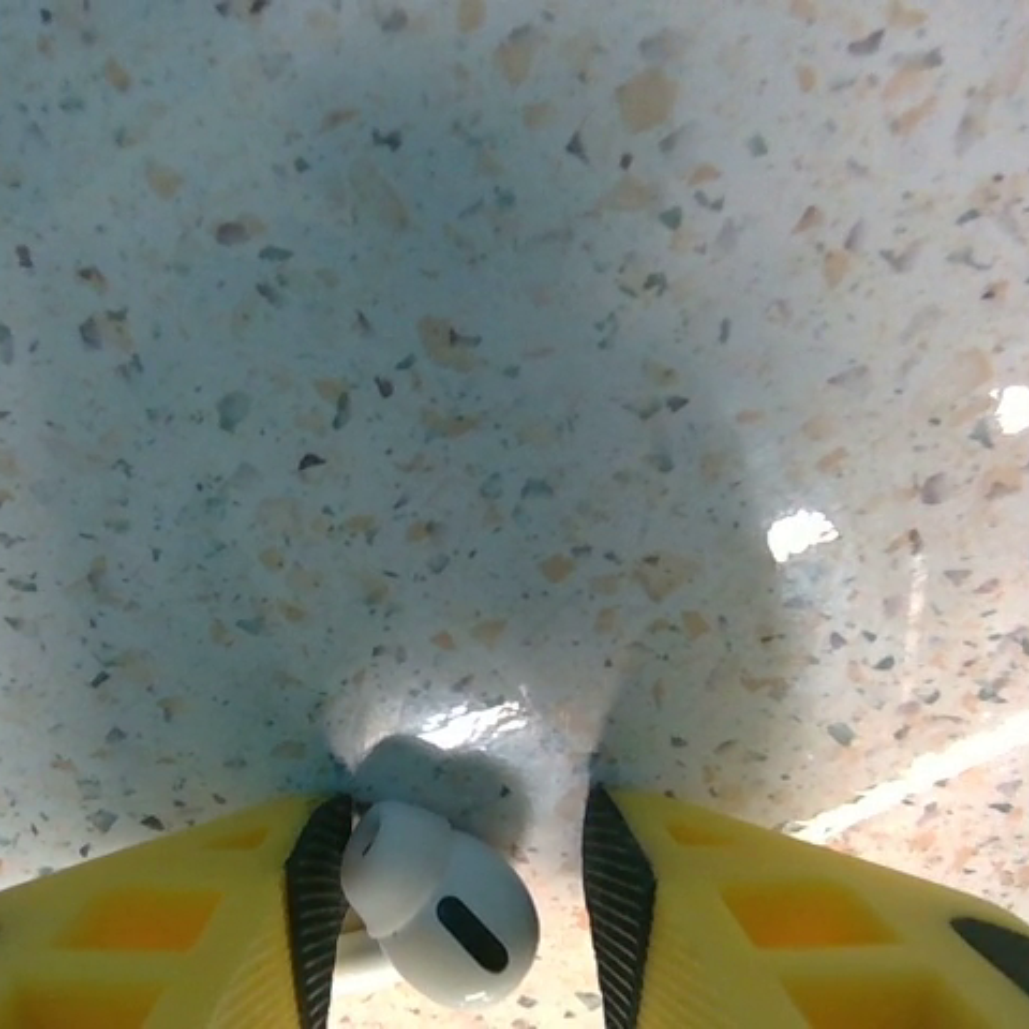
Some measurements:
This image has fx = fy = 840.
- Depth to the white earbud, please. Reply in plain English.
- The white earbud sits about 8.5 cm away.
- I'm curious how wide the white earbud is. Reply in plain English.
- That'd be about 1.6 cm.
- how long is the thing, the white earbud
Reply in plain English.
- Roughly 2.2 cm.
